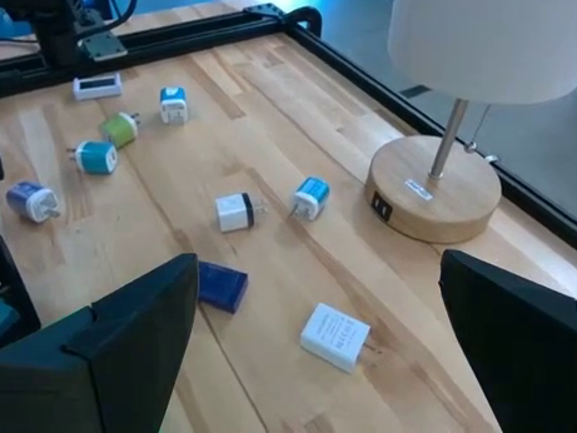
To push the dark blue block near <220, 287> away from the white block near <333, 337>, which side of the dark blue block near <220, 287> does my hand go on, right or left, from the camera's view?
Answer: Right.
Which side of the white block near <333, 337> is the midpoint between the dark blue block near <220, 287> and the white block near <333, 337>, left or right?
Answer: Left.
